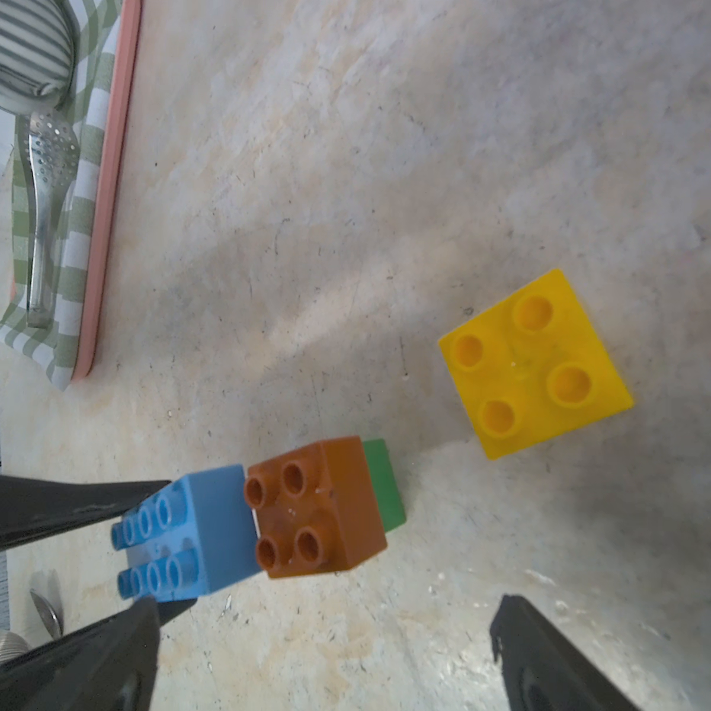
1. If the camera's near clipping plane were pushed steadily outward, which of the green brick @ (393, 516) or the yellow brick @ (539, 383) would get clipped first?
The yellow brick
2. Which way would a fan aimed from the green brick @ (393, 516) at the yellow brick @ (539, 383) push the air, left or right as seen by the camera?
Right
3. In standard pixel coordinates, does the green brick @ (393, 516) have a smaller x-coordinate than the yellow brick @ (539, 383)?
Yes
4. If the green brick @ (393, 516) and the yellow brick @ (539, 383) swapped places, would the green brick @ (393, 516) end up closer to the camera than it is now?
Yes
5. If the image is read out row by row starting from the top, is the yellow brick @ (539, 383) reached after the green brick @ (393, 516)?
No
